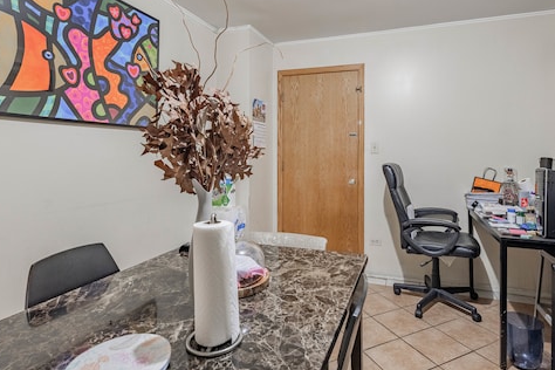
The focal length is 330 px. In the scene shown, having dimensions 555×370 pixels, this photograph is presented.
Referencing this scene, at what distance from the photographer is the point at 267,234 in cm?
185

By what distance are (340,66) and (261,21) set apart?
0.85 metres

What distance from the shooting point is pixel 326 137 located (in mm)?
3214

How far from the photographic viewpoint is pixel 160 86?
2.65ft

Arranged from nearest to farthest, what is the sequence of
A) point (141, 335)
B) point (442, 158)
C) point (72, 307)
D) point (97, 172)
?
point (141, 335) → point (72, 307) → point (97, 172) → point (442, 158)

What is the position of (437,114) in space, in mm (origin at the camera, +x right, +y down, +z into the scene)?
(1436, -636, 2793)

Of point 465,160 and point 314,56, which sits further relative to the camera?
point 314,56

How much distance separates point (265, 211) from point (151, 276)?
6.86 ft

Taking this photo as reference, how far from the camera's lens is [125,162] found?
2162 millimetres

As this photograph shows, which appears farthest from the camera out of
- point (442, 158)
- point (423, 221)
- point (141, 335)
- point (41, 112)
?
point (442, 158)

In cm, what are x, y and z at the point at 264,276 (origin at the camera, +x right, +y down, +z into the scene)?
(-4, 32, 115)

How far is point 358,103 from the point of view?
3055mm

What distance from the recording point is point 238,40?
296cm

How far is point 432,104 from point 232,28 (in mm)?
1941

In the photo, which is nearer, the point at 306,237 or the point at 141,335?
the point at 141,335

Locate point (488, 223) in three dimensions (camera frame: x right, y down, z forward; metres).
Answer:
(1.31, 0.23, 1.93)

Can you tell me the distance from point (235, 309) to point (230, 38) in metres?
2.76

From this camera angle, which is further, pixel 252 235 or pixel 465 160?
pixel 465 160

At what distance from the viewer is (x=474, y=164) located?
2.69 meters

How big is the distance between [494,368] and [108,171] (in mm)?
2539

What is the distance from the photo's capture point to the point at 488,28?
8.50 feet

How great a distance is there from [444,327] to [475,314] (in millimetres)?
287

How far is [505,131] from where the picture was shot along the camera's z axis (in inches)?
102
